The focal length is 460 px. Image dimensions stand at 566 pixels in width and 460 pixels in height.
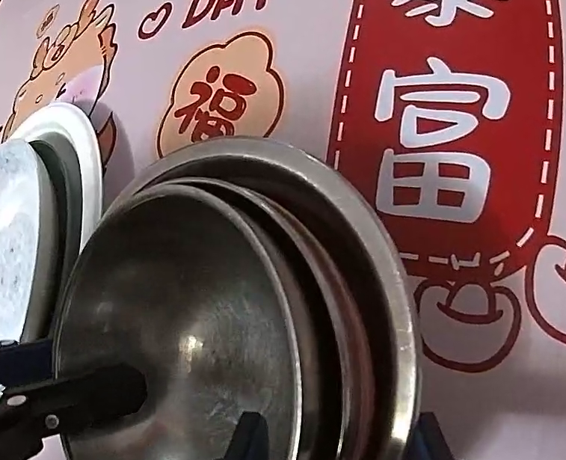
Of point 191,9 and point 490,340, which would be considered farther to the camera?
point 191,9

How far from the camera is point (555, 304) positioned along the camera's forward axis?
133 mm

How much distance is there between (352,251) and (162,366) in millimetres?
81

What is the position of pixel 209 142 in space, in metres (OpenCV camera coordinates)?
(-0.026, -0.031, 0.158)

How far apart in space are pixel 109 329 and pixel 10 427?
0.175 ft

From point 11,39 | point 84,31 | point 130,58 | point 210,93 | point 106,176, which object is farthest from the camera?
point 11,39

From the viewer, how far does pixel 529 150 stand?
14.9cm

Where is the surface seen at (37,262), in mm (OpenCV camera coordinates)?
(-133, 13, 221)

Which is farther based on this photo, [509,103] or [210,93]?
[210,93]

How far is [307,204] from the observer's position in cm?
13.1

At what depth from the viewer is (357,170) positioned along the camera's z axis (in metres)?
0.183

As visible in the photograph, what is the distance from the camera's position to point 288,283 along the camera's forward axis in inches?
4.21

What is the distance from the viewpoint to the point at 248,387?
0.447ft

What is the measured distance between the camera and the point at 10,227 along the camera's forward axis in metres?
0.299

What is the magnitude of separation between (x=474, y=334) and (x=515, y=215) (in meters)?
0.045

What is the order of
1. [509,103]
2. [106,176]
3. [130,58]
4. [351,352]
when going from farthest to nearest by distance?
1. [130,58]
2. [106,176]
3. [509,103]
4. [351,352]

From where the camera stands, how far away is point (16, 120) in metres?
0.373

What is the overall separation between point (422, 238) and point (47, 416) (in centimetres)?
14.5

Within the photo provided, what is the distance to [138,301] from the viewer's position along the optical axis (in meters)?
0.154

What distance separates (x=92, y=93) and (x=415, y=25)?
228mm

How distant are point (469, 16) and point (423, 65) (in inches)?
1.30

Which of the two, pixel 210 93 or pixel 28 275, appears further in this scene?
pixel 28 275

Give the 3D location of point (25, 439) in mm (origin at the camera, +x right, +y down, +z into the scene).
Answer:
(-82, 60, 114)
